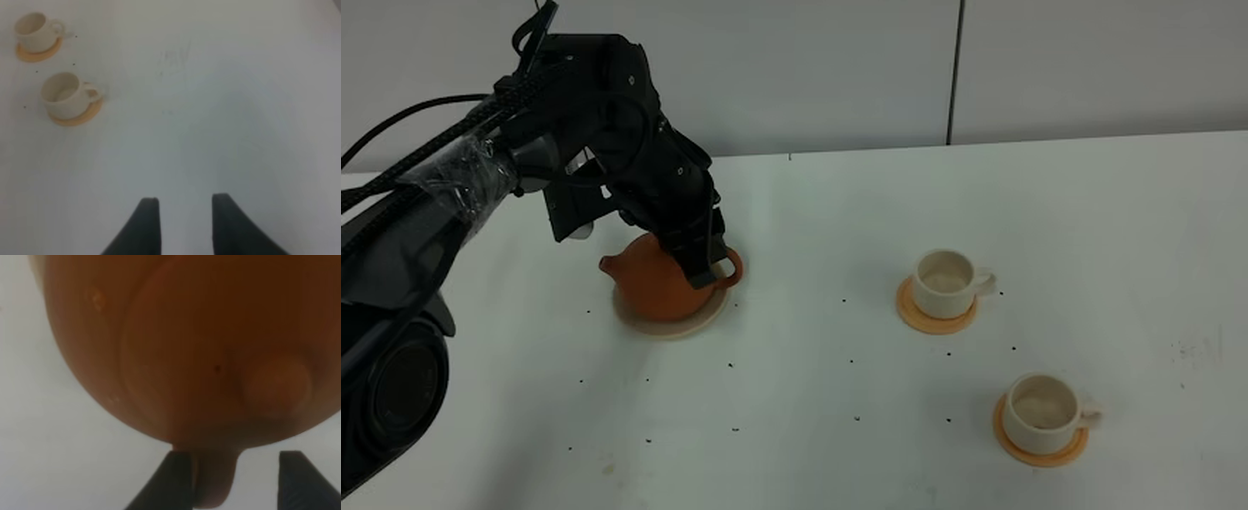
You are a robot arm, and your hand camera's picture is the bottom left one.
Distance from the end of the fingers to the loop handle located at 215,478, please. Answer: The fingertips are 0.4 inches from the loop handle located at 215,478.
